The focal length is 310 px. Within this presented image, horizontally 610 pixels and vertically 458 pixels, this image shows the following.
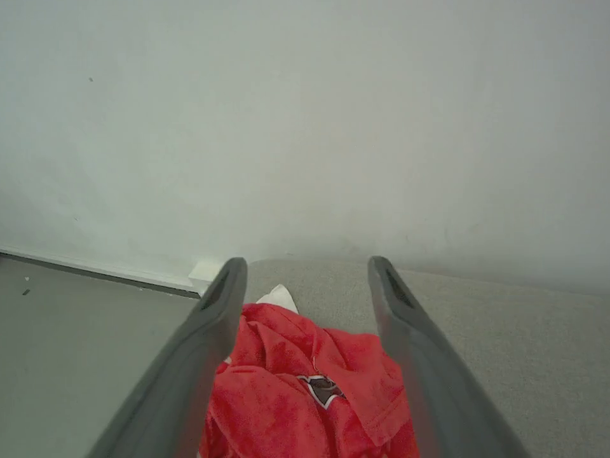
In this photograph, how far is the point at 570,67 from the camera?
26.9 cm

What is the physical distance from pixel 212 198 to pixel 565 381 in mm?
560

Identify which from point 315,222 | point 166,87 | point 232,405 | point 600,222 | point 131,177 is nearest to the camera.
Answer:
point 232,405

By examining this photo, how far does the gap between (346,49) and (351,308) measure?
290mm

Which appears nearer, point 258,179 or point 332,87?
point 332,87

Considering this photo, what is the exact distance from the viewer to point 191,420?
65 mm

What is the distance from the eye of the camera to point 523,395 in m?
0.269

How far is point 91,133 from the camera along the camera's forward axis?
59.6 cm

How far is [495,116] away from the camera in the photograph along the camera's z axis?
324 millimetres

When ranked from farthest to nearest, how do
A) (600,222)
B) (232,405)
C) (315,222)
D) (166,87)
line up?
1. (315,222)
2. (166,87)
3. (600,222)
4. (232,405)

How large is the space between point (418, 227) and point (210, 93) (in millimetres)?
356

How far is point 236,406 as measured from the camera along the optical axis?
0.817ft

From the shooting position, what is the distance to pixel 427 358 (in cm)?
6.7

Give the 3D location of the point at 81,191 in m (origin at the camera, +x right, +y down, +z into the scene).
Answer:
(-0.521, -0.087, 0.748)

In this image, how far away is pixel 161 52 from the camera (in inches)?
16.56

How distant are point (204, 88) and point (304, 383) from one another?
0.390 metres

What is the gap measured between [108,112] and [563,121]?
0.649 meters

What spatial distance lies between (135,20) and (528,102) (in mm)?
477

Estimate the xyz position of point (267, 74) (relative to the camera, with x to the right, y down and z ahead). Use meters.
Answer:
(-0.046, -0.191, 0.388)

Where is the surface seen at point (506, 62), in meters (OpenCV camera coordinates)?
(0.194, -0.161, 0.287)

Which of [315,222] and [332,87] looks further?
[315,222]

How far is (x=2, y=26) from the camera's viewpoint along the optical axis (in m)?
0.487

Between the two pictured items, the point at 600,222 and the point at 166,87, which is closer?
the point at 600,222
